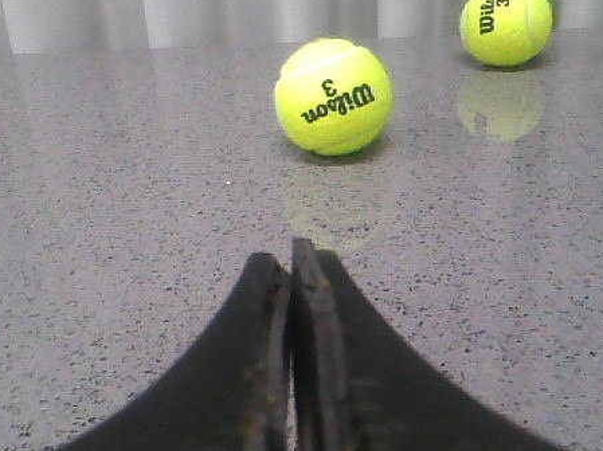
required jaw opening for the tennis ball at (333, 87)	6.4 cm
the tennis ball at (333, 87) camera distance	35.6 cm
